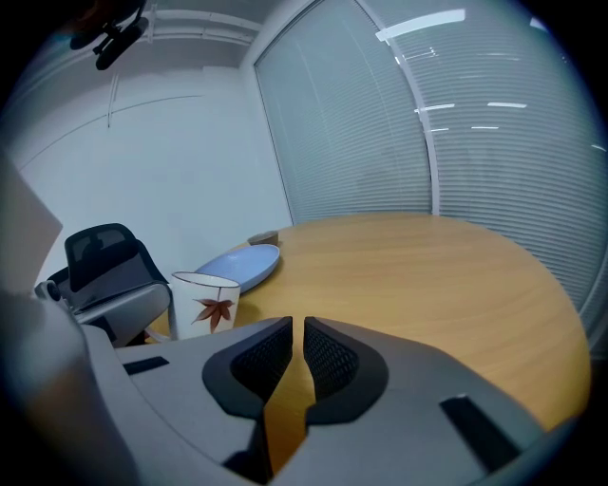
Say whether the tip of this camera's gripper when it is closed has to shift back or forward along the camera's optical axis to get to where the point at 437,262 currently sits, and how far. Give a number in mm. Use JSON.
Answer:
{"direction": "forward", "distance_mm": 106}

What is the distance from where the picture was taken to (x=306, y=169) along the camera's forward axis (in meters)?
0.97

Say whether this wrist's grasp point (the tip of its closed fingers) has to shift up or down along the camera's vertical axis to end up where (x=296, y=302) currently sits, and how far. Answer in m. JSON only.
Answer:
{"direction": "down", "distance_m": 0.041}

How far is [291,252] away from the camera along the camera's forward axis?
1.397 feet

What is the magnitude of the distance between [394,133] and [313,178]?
57.8cm

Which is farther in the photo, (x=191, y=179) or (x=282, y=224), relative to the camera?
(x=282, y=224)

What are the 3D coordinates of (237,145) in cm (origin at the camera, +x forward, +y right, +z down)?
(99.9, -56.6, -83.4)

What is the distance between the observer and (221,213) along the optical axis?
3.298ft

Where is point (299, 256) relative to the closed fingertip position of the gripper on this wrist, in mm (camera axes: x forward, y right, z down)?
(275, -5, -20)

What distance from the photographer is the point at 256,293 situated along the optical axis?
26.5 centimetres

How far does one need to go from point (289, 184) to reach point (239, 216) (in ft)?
1.60

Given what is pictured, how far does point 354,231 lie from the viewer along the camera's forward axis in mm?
467

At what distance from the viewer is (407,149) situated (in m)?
0.50

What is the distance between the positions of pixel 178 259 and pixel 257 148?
112.9 cm

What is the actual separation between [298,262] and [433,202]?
0.65 metres

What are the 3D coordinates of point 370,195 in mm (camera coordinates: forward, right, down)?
(731, 365, -276)

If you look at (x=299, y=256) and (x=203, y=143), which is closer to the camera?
(x=299, y=256)

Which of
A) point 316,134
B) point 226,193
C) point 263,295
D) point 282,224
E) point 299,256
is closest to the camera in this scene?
point 263,295

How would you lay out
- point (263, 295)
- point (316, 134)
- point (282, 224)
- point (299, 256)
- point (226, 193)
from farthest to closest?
point (282, 224) > point (226, 193) > point (316, 134) > point (299, 256) > point (263, 295)

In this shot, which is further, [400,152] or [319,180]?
[319,180]

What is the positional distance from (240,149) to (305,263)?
47.93 inches

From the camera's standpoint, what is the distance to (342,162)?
764 millimetres

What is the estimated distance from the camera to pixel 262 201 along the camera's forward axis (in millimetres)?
1167

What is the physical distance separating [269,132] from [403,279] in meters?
1.39

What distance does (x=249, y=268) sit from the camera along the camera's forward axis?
1.261 ft

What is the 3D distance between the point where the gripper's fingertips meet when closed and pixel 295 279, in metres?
0.18

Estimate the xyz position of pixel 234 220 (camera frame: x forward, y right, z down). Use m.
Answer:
(1.063, -0.557, -0.191)
